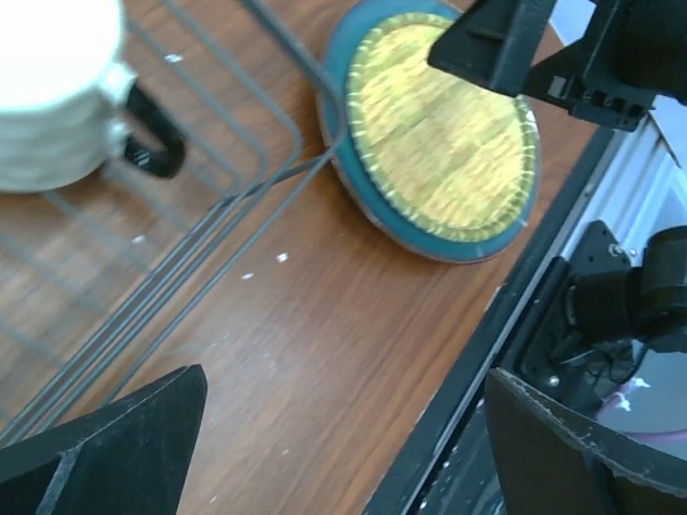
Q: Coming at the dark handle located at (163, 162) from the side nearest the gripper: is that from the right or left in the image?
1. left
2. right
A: 2
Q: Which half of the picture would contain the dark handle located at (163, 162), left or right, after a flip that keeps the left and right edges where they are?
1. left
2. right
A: 1
